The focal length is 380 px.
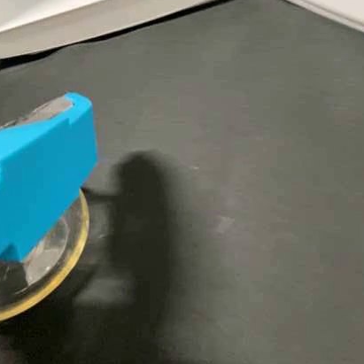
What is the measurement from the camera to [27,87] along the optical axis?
1.009 feet

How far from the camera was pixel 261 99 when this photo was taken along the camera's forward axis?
0.735 ft

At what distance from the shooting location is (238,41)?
26.9cm

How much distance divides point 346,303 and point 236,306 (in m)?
0.039

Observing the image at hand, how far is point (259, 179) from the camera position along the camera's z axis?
187 mm

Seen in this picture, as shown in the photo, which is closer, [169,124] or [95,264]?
[95,264]

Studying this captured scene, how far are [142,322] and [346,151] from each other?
120 mm

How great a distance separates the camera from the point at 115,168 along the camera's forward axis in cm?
21.9

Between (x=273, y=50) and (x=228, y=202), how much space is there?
0.122 m

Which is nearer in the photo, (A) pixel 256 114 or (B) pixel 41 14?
(A) pixel 256 114

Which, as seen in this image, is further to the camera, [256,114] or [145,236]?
[256,114]

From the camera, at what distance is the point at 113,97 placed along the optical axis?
267 millimetres

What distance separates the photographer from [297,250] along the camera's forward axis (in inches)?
6.24

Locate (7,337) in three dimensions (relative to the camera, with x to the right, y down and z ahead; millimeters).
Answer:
(-76, 68, 168)

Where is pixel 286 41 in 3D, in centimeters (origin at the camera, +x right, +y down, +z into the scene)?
(6.8, -9.2, 25.4)

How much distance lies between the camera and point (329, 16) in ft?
0.834
